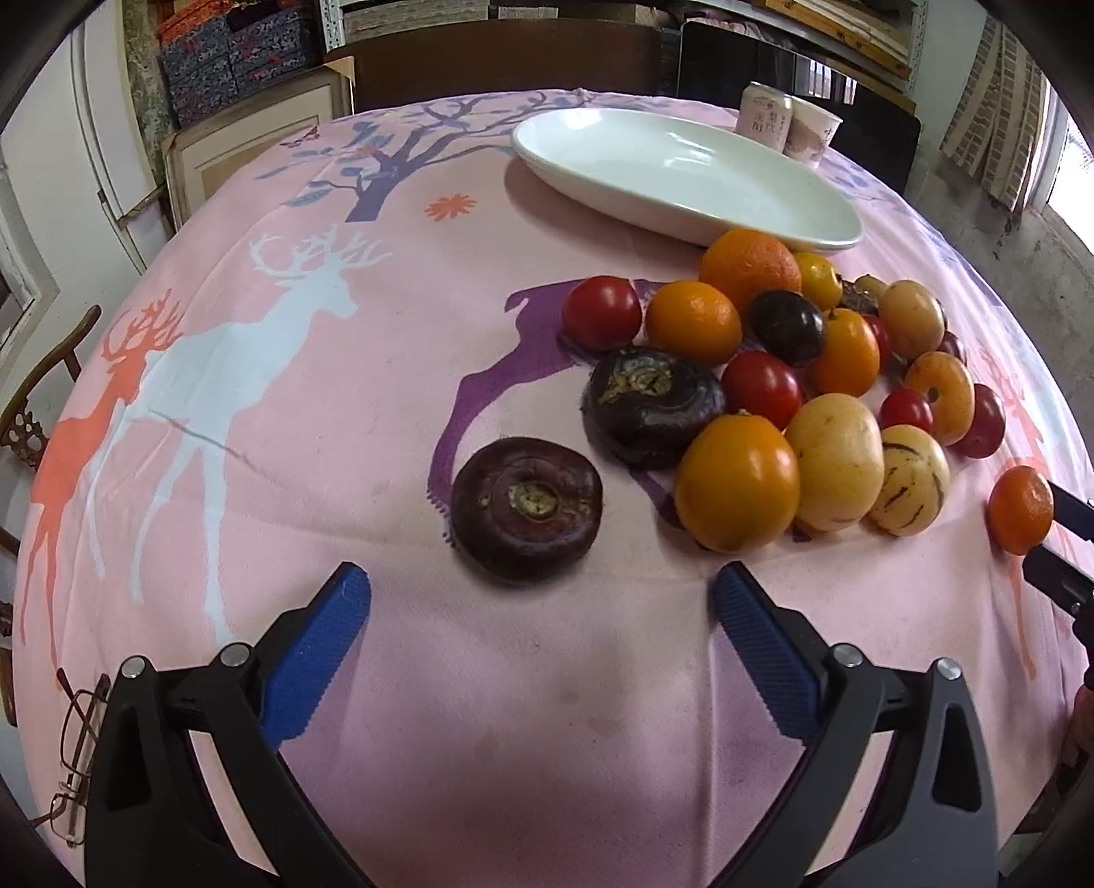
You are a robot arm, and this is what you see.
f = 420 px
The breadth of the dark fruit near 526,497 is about 0.039 metres.
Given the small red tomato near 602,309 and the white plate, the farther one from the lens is the white plate.
